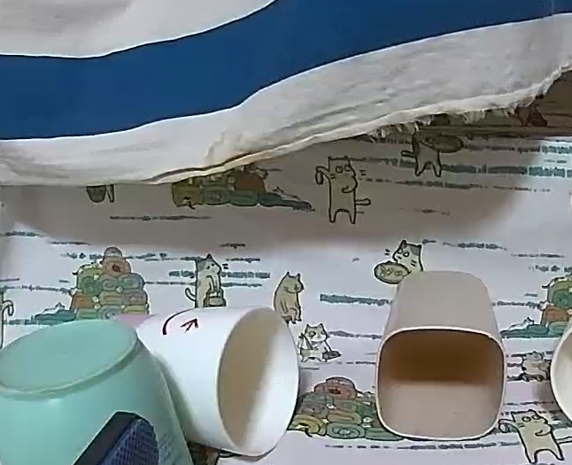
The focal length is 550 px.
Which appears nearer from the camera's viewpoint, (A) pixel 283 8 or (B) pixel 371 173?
(A) pixel 283 8

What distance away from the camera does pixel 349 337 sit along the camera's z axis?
0.400 meters

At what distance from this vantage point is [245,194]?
16.51 inches

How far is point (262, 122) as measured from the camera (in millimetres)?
320

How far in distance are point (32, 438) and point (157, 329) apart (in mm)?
106

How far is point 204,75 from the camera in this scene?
352 millimetres

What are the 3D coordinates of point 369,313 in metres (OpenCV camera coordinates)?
(0.063, 0.062, 0.407)

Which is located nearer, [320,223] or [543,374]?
[543,374]

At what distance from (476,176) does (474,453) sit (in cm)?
21.0

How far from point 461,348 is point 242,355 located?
13.9 centimetres

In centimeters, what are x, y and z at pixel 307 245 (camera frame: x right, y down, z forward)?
(1.7, 1.0, 41.8)

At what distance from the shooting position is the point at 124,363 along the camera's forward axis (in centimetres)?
20.1

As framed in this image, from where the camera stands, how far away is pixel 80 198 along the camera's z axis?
0.435m

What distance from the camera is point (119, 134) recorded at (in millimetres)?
356

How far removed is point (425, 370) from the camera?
330 mm

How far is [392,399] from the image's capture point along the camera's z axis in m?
0.302

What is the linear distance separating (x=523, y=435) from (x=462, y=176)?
0.197 meters

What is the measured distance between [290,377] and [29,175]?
0.236 m

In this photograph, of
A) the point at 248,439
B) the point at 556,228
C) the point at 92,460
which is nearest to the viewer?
the point at 92,460

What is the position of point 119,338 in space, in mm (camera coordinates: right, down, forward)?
(-71, 43, 219)

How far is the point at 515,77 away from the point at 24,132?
329 millimetres

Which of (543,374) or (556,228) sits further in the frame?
(556,228)

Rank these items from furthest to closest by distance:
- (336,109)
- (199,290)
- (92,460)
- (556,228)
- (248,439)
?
(199,290) > (556,228) > (336,109) > (248,439) > (92,460)
